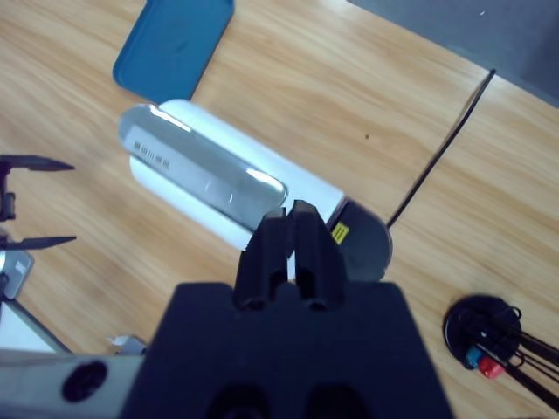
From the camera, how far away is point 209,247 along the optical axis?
0.455 m

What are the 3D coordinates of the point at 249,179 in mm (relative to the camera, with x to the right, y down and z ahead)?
(-32, -36, 222)

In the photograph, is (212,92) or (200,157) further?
(212,92)

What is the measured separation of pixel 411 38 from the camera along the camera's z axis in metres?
0.428

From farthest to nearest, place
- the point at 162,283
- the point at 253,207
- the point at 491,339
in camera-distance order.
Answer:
the point at 162,283, the point at 491,339, the point at 253,207

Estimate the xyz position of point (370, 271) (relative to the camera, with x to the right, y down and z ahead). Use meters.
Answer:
(0.083, 0.049, 0.255)

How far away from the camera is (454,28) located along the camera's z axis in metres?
1.161

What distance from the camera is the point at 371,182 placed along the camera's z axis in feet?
1.391

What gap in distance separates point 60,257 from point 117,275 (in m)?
0.130

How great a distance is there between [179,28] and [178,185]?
43.0 centimetres

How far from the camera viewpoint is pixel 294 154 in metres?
0.444

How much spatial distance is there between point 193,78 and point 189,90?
2.4 centimetres

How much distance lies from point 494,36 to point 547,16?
298 millimetres

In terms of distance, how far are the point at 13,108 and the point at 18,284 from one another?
37.3cm

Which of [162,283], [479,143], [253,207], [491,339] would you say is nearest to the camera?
[253,207]

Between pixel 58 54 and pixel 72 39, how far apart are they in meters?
0.042

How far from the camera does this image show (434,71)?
0.419 metres

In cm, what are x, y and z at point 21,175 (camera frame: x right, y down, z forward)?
(-54.6, -9.6, 51.8)

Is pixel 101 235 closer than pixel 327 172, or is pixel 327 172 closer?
pixel 327 172

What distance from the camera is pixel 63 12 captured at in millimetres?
527

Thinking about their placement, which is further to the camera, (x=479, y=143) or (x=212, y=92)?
(x=212, y=92)

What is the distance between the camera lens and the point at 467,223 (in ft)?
1.313

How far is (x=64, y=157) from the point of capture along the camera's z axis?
1.658 feet
